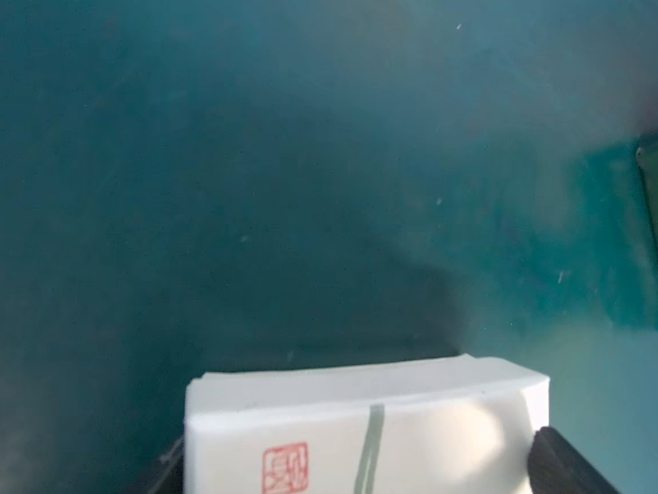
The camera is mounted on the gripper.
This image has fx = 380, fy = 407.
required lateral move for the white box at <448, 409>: Right
